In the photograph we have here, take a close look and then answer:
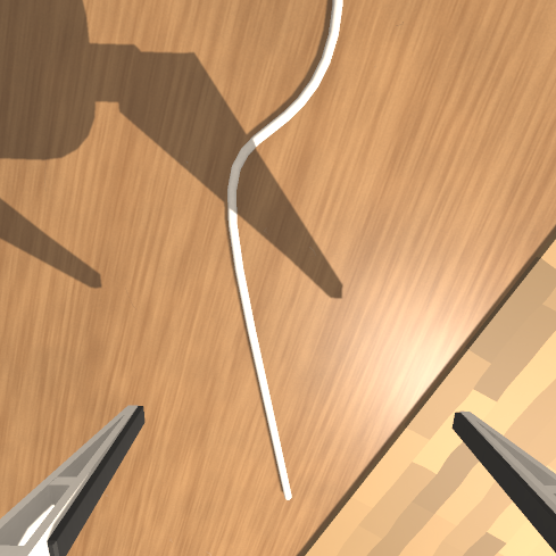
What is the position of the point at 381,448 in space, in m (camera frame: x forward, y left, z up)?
(0.143, -0.050, -0.083)

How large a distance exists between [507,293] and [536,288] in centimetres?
1.0

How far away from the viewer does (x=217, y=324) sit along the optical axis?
13.0cm

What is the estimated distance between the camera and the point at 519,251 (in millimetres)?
124

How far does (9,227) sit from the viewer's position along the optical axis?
122 millimetres

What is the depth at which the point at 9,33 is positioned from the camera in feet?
0.354

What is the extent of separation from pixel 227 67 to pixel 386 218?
86 mm

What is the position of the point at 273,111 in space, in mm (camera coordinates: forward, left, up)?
(114, 2, 65)

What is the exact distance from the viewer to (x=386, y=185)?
119 millimetres

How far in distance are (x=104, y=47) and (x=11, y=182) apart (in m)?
0.067

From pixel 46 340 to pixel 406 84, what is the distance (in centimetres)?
18.9

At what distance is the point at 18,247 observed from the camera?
0.406 feet

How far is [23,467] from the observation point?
145mm

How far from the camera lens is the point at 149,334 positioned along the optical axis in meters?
0.131

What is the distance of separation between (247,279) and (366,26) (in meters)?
0.106

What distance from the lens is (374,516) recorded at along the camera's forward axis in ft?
0.484

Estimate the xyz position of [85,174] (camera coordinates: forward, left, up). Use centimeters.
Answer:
(11.8, 8.0, 4.3)

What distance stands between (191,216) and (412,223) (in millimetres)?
93
